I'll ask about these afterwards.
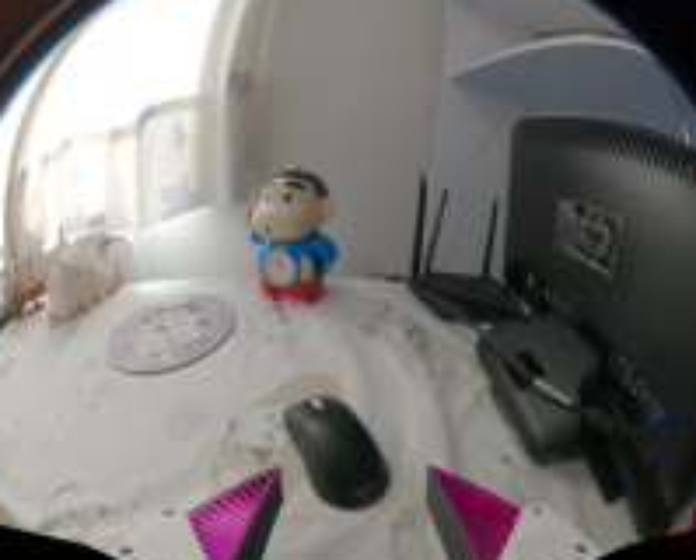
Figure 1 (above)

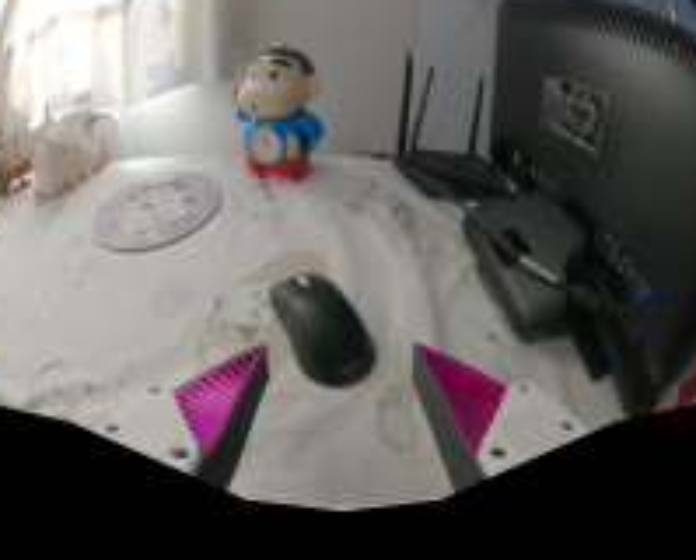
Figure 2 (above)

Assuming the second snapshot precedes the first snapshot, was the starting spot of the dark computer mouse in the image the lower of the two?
No.
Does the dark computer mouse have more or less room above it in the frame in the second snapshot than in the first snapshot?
Less.
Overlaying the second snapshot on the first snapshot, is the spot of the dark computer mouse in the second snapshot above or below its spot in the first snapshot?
Above.
